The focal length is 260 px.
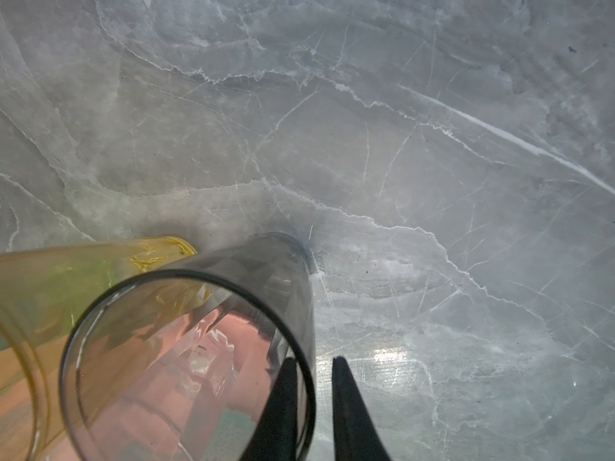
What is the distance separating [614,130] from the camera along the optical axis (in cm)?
18.7

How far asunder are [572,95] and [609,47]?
0.130 ft

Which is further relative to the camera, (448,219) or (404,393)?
(404,393)

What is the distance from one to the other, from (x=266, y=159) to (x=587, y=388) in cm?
32.9

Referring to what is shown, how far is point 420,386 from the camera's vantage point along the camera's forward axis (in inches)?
8.89

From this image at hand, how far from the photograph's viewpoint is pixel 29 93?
0.222m

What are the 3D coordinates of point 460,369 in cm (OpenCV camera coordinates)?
(13.3, 11.3, 22.1)

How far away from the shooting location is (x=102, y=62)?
0.704 ft

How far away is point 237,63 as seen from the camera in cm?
20.6

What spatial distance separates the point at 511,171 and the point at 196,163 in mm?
255

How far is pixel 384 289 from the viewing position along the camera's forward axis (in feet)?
0.715

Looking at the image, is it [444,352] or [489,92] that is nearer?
[489,92]

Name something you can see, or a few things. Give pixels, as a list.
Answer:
- grey glass (182,351)

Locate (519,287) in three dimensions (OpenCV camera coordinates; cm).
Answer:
(17.7, 4.4, 20.8)

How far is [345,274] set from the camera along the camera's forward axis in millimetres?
219

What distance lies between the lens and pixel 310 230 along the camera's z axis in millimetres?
217

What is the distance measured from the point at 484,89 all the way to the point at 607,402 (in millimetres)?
270
